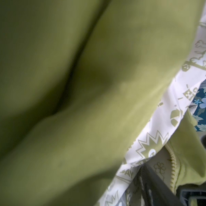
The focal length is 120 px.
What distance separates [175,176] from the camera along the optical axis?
0.113 m

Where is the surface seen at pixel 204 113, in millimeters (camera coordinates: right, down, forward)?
(623, 60, 684)

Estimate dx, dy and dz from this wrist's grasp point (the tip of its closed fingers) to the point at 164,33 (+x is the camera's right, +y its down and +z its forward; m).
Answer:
(0.028, -0.082, -0.040)

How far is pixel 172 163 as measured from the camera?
11.8cm

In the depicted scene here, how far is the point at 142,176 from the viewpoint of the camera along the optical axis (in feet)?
0.316

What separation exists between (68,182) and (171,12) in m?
0.088

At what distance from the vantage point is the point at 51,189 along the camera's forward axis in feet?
0.164

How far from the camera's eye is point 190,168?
123mm

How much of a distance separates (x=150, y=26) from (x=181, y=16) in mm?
18

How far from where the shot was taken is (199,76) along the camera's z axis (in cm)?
12.0

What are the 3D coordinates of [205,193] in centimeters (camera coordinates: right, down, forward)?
(11.7, 9.6, 12.6)

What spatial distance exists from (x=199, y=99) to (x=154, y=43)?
2.950ft

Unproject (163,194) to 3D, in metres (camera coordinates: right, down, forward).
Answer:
(0.036, 0.050, 0.066)

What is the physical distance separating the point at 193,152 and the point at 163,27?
14.3 cm

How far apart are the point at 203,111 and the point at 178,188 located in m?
0.791

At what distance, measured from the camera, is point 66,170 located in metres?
0.051

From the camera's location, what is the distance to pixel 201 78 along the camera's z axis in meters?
0.121

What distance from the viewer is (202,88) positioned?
729 mm
